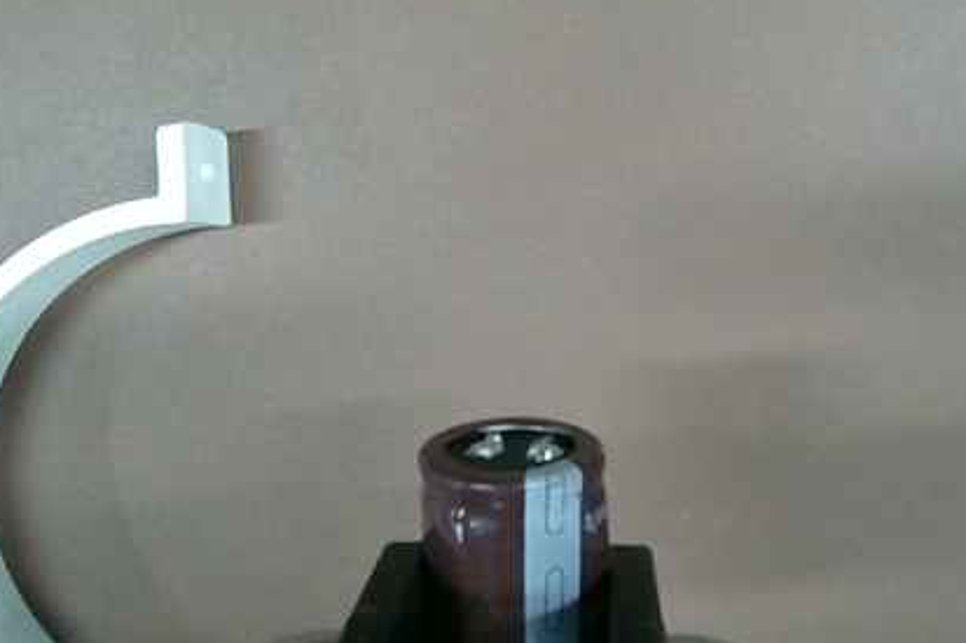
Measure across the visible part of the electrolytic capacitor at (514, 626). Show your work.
Real size ≈ 2.5 cm
Edges: (430, 630), (591, 624)
Size in pixels = √((591 − 430)² + (630 − 624)²) = 161 px
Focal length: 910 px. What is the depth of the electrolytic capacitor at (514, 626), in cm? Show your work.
Depth = focal length × real size / size in pixels = 910 × 2.5 / 161 = 14.1 cm
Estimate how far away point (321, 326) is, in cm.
25.0
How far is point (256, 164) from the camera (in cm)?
24.6
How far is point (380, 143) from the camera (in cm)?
24.4
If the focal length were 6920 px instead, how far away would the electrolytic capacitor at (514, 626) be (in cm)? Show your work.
Depth = focal length × real size / size in pixels = 6920 × 2.5 / 161 = 107.5 cm
